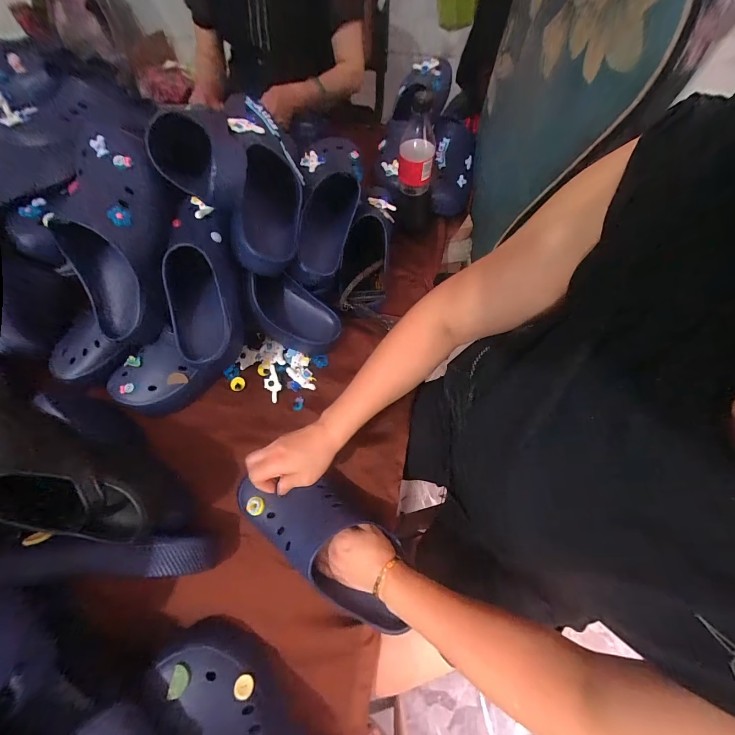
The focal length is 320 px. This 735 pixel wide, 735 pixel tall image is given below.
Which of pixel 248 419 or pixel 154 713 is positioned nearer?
pixel 154 713

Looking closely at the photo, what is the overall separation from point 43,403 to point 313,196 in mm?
499

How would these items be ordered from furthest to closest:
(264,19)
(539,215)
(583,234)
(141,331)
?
(264,19) > (141,331) > (539,215) > (583,234)

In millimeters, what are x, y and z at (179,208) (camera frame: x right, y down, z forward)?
(-274, -232, 467)

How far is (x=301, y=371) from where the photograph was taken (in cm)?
56.9

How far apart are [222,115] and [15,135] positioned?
1.290 ft

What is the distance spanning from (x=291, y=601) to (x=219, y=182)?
0.601 meters

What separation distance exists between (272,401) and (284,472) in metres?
0.179

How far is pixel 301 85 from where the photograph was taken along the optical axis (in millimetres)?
755

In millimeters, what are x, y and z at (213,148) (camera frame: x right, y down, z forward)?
(-202, -287, 422)

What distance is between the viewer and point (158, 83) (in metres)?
1.456

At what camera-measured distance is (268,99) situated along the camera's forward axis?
30.19 inches

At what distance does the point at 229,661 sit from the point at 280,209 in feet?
2.083

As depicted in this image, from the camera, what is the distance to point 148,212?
458 mm

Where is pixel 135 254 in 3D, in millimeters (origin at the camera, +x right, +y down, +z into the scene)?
(-321, -156, 444)

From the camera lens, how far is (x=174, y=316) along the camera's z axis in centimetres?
45.3

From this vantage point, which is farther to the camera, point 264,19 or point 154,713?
point 264,19

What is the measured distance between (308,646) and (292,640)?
0.075 feet

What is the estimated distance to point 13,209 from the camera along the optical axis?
1.620 feet

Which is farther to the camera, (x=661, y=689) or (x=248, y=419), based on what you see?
(x=248, y=419)

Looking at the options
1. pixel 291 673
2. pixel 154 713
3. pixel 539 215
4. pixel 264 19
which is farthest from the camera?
pixel 264 19

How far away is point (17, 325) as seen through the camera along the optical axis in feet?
1.736

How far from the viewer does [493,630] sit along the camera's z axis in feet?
1.044
